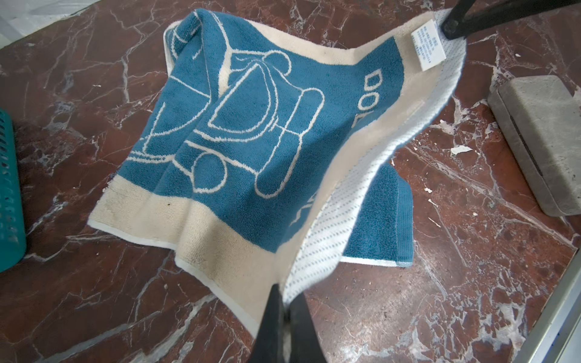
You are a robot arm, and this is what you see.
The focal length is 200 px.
What distance separates the spot at x=289, y=341 from the camera? [cm] 7.0 centimeters.
The spot at x=66, y=102 vs the spot at x=116, y=14: is the first one farther from the camera? Answer yes or no. No.
What's the z-distance of the spot at x=301, y=70 from the camera? [cm] 28.7 centimeters.
Quick one: depth of the spot at x=451, y=45? [cm] 17.5 centimeters.
Estimate the camera's range to the spot at x=109, y=108. [cm] 27.6 centimeters.
What is the depth value of the spot at x=379, y=77? [cm] 23.9 centimeters.
Calculate the distance from the spot at x=109, y=108 to the spot at x=379, y=77. [cm] 35.2 centimeters.
Quick check: how far is the spot at x=301, y=70 from the spot at x=289, y=341? [cm] 29.3 centimeters.
